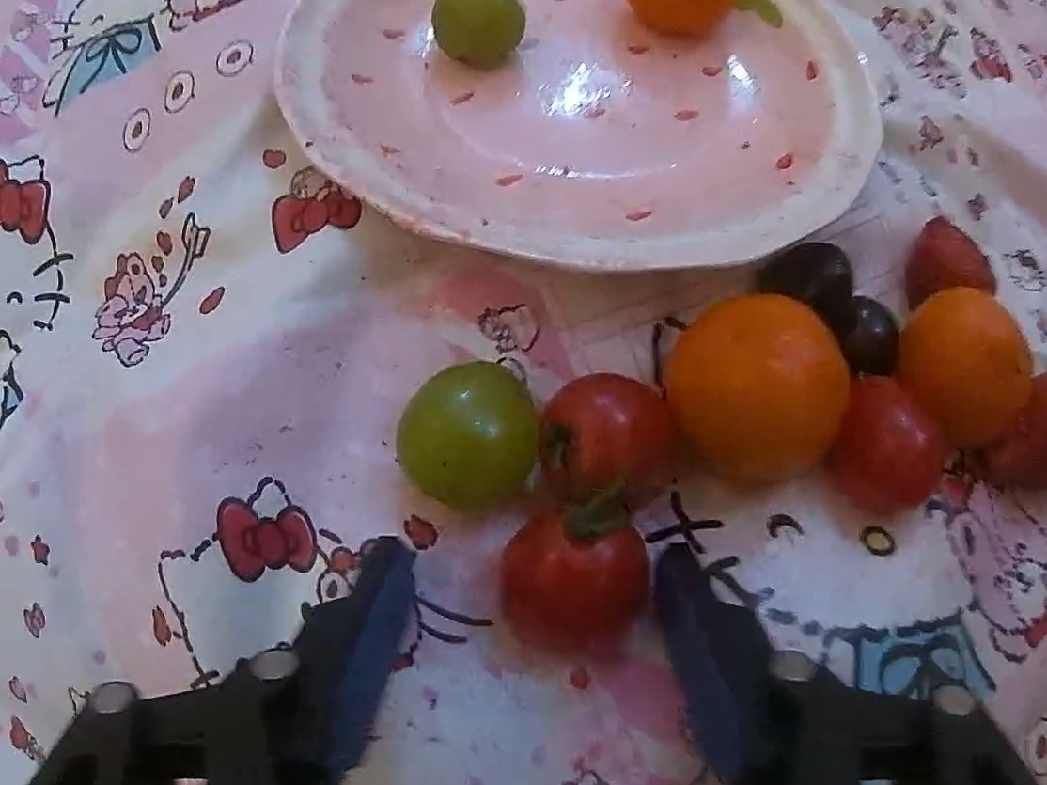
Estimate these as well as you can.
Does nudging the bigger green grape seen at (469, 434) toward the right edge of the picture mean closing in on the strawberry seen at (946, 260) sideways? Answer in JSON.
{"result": "yes"}

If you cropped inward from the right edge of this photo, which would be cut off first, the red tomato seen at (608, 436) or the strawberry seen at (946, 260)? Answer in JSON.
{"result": "the strawberry"}

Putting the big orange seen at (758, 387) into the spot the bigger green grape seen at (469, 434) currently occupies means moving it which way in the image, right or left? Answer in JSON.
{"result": "left"}

